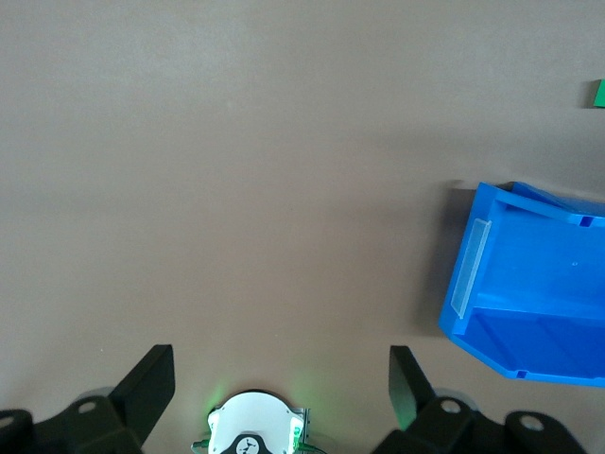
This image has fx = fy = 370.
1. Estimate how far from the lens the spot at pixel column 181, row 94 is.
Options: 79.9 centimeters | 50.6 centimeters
50.6 centimeters
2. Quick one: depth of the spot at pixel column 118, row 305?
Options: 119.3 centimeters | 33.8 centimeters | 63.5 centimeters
63.5 centimeters
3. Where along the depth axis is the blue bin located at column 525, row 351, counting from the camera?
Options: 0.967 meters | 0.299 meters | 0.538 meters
0.538 meters
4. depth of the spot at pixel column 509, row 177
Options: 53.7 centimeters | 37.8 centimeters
53.7 centimeters
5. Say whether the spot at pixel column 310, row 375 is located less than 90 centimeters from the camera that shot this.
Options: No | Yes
Yes
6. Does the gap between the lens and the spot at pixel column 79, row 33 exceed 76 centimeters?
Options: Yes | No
No
